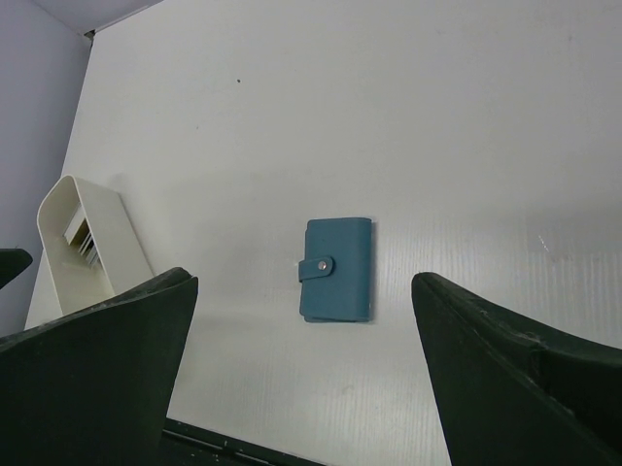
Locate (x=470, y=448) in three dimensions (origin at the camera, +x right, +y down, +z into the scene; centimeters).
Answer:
(4.1, 5.5, 9.6)

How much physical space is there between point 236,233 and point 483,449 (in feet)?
1.372

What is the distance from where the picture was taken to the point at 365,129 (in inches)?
17.24

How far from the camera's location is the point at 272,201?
470mm

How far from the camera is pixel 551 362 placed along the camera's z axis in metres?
0.065

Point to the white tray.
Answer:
(92, 242)

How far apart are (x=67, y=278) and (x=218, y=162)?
277 millimetres

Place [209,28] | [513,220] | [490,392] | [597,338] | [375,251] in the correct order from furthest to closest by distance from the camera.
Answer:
1. [209,28]
2. [375,251]
3. [513,220]
4. [597,338]
5. [490,392]

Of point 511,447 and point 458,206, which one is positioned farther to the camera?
point 458,206

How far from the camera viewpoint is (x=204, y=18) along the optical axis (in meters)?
0.625

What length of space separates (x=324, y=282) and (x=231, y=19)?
458 mm

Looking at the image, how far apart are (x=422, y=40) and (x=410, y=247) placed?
0.244 metres

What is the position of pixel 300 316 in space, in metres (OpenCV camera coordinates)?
(-0.009, 0.094, 0.419)

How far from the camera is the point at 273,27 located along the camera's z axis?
548mm

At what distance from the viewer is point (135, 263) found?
1.715 ft

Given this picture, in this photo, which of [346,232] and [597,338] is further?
[346,232]

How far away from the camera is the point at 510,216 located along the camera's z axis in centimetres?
34.8

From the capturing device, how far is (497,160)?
1.195ft
